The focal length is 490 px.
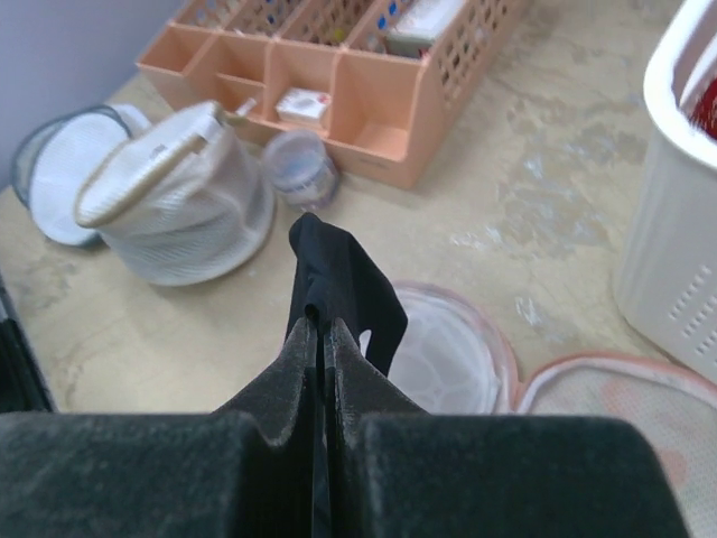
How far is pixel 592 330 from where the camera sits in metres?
0.34

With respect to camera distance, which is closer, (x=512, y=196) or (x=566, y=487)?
(x=566, y=487)

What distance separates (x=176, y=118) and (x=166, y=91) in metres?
0.11

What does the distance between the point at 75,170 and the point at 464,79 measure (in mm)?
432

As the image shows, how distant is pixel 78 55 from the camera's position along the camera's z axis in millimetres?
629

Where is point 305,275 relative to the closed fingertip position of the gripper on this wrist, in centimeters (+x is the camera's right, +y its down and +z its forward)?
(-0.5, -1.6, 0.4)

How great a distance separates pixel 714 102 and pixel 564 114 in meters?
0.15

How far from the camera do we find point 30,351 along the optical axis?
0.49 m

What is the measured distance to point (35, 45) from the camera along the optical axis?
1.929 feet

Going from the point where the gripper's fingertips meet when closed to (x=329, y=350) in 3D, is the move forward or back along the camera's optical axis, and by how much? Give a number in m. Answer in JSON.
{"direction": "back", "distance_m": 0.036}

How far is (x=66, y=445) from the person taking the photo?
3.1 centimetres

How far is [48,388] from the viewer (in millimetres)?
455

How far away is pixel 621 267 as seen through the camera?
30.6 cm

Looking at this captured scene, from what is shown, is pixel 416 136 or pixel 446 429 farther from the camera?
pixel 416 136

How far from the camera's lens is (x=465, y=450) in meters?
0.03

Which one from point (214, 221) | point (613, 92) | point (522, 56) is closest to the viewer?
point (214, 221)

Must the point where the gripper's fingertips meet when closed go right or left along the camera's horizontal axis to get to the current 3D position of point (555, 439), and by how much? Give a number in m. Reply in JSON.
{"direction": "right", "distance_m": 0.025}

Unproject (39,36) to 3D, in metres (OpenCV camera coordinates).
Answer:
(-0.406, -0.297, 0.587)

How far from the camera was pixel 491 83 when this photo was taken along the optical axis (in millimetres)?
475

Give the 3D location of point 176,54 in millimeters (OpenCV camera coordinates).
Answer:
(-209, -246, 542)

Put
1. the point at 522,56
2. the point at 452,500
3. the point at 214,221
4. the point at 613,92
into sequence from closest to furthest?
1. the point at 452,500
2. the point at 214,221
3. the point at 613,92
4. the point at 522,56

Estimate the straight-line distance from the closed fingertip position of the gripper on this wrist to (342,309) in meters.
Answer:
0.008

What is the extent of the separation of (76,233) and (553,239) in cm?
48.3

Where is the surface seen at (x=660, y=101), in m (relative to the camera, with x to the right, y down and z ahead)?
(0.113, -0.063, 0.188)

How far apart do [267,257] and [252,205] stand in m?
0.05

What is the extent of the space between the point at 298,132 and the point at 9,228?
0.43m

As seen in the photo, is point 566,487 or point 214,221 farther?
point 214,221
